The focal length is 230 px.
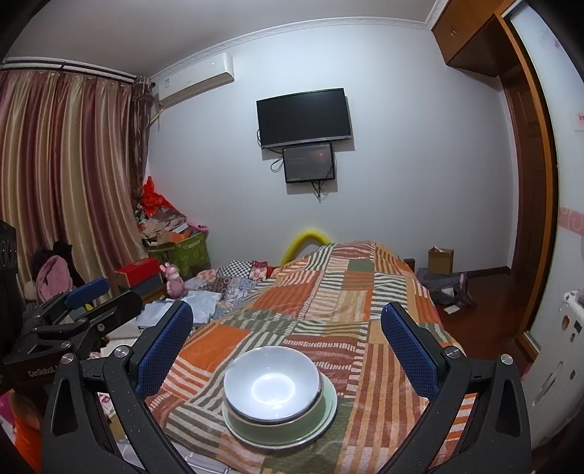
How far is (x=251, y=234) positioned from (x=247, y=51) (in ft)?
5.93

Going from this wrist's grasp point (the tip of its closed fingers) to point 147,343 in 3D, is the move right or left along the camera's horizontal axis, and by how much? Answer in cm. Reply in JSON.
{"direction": "left", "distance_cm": 6.0}

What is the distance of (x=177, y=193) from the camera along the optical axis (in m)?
2.10

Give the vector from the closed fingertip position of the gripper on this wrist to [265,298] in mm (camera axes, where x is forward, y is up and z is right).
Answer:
(631, -158, -69)

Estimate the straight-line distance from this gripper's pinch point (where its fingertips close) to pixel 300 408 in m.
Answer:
0.23

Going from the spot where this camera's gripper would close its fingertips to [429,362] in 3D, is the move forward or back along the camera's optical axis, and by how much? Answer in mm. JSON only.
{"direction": "back", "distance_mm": 63}

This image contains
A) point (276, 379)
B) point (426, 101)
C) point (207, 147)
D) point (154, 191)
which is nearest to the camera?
point (276, 379)

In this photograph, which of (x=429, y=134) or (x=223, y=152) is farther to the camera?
(x=223, y=152)

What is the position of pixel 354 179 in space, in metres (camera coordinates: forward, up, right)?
(1.699, 0.505, 0.551)

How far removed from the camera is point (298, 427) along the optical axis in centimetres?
23.3

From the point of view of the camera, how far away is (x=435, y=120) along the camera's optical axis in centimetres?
138.0

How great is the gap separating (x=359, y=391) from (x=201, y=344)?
402 mm

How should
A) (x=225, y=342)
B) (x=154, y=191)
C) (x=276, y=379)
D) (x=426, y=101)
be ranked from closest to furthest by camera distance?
1. (x=276, y=379)
2. (x=225, y=342)
3. (x=426, y=101)
4. (x=154, y=191)

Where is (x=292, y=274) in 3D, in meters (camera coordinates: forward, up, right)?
(0.952, -0.136, 0.029)

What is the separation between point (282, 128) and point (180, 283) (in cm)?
137.8

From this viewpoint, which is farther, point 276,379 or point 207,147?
point 207,147

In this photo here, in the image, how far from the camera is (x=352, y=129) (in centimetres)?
159.3

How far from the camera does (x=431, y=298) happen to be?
4.724 feet

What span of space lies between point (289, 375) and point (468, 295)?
5.536 ft

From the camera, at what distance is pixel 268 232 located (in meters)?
1.99

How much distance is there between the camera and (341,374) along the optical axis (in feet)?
1.23

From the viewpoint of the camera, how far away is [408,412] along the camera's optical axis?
0.24 meters

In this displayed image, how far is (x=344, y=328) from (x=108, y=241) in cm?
191.0

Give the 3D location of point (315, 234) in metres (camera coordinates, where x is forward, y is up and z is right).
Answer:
(1.871, 0.061, 0.255)

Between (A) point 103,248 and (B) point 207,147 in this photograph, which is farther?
(B) point 207,147

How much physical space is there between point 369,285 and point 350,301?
0.370 ft

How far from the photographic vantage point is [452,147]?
1.40 metres
